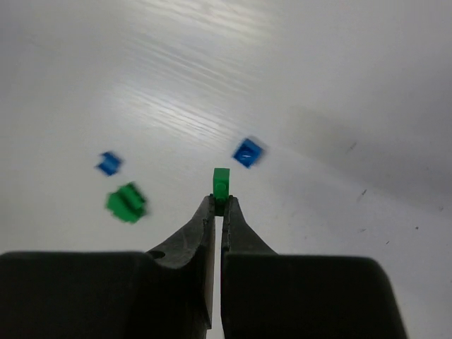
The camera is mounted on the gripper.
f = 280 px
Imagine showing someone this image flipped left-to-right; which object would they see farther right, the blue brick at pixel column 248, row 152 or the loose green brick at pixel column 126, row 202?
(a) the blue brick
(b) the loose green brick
(b)
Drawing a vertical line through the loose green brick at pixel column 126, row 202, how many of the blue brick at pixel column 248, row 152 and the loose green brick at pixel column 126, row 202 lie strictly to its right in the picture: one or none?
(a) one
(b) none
(a)
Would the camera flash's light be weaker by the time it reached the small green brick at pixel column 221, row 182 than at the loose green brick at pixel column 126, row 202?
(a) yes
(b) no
(b)
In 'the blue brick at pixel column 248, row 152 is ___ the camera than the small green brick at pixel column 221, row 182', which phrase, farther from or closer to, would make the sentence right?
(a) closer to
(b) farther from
(b)
